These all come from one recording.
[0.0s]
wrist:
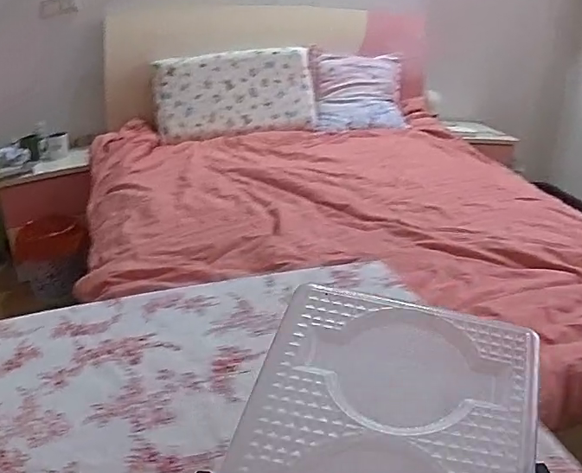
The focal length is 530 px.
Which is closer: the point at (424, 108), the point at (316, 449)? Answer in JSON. {"estimate": "point at (316, 449)"}
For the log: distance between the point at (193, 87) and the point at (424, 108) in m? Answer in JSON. {"estimate_m": 1.11}
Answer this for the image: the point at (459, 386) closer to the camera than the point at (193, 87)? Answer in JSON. {"estimate": true}
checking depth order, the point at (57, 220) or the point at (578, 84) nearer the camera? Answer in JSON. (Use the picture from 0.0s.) {"estimate": "point at (57, 220)"}
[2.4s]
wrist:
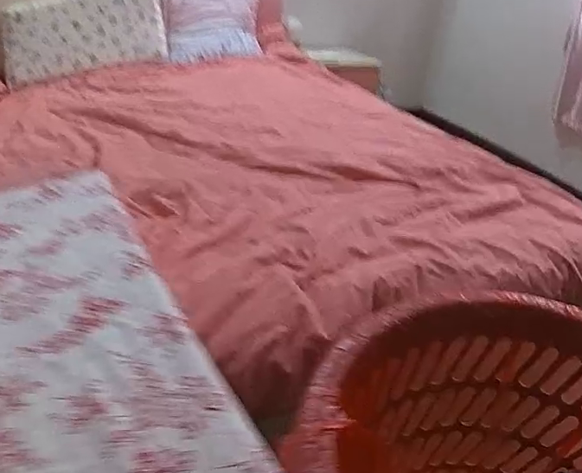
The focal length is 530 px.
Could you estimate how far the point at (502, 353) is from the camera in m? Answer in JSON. {"estimate_m": 0.37}
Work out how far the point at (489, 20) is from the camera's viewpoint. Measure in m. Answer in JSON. {"estimate_m": 2.73}
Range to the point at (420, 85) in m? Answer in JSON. {"estimate_m": 3.27}
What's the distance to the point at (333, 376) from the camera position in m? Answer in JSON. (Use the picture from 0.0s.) {"estimate_m": 0.12}
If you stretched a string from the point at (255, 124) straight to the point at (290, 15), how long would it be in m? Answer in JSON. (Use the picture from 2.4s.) {"estimate_m": 1.43}
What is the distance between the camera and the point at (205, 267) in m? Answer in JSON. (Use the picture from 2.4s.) {"estimate_m": 0.80}
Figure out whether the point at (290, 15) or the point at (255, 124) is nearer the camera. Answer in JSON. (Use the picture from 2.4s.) {"estimate": "point at (255, 124)"}
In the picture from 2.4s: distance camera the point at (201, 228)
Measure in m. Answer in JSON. {"estimate_m": 0.94}
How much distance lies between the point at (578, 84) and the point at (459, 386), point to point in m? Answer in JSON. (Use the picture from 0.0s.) {"estimate_m": 3.40}
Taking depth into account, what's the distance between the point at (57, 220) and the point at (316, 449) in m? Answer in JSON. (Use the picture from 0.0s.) {"estimate_m": 2.14}
